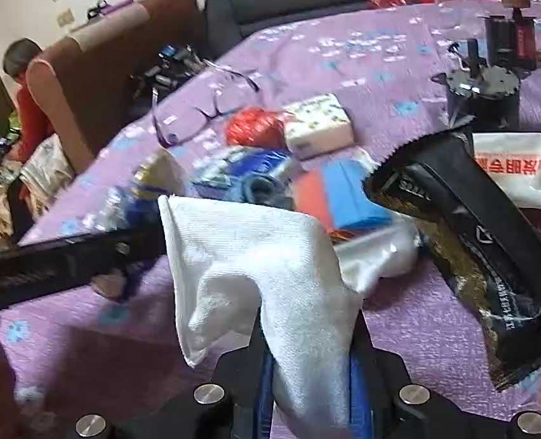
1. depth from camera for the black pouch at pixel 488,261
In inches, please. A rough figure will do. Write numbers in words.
Six inches
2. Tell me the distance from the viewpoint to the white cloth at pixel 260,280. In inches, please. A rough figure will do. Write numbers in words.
Four inches
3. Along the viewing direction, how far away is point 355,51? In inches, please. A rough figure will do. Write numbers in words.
Twenty inches
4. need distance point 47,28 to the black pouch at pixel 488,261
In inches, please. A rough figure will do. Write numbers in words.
One hundred nineteen inches
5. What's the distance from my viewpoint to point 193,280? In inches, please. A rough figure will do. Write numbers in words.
Five inches
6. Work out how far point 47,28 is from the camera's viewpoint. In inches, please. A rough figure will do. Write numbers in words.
Eighty-eight inches
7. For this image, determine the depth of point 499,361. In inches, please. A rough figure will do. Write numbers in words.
Five inches
